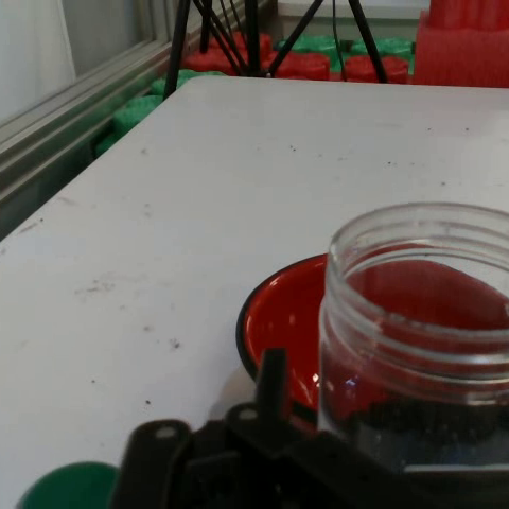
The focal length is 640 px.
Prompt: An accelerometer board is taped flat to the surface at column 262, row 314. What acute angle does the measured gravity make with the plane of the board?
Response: Approximately 23 degrees

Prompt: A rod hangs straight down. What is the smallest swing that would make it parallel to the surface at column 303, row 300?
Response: Approximately 22 degrees

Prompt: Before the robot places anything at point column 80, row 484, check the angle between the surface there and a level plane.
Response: Approximately 9 degrees

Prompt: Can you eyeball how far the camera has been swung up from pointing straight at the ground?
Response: Approximately 60 degrees

